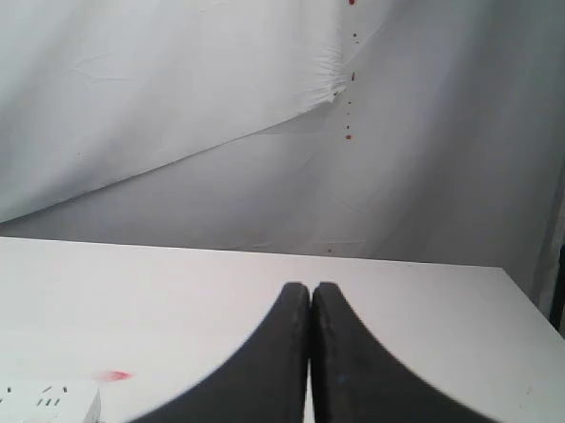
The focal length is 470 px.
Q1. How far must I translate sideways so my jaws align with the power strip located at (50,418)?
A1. left 18.6cm

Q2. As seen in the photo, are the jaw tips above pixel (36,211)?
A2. no

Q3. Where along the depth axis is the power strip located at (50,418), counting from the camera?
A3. 34.8cm

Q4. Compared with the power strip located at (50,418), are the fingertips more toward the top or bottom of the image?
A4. top

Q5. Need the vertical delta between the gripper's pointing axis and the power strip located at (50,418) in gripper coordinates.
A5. down 19.2cm

